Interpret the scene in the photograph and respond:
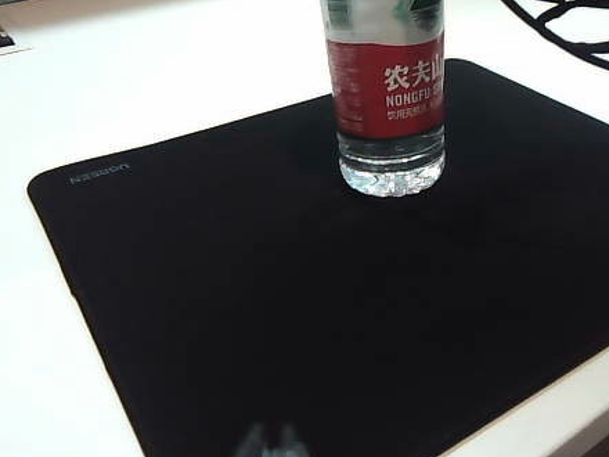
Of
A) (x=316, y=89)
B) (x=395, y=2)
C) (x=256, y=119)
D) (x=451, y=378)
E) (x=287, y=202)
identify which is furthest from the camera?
(x=316, y=89)

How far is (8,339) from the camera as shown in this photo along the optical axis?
29.6 cm

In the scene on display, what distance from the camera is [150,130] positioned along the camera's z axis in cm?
45.2

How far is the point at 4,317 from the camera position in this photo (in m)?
0.31

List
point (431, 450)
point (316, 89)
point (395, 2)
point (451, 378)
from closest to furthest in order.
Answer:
1. point (431, 450)
2. point (451, 378)
3. point (395, 2)
4. point (316, 89)

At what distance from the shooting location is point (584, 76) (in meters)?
0.51

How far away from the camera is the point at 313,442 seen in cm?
24.3

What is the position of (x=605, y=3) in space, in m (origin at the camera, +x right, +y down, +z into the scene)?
(0.139, -0.104, 0.282)

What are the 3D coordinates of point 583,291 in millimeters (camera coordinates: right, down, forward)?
(135, 30, 301)

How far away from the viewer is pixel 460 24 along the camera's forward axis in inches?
24.18

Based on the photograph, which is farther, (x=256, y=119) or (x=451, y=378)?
(x=256, y=119)

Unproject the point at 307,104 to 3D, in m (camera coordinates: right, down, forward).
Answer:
(0.003, -0.094, 0.473)

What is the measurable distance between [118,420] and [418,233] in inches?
6.89

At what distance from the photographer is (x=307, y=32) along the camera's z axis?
23.77 inches

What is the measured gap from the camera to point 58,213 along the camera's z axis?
1.205 feet

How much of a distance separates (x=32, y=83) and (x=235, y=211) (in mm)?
265

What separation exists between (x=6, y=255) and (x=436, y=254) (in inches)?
8.98

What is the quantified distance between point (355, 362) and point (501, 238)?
117 mm

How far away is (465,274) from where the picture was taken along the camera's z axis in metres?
0.31

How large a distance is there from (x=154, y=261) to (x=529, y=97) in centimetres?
31.1

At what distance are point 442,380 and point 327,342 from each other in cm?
5.2

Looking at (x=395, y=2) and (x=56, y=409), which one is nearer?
(x=56, y=409)

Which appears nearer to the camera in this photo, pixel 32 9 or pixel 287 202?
pixel 287 202
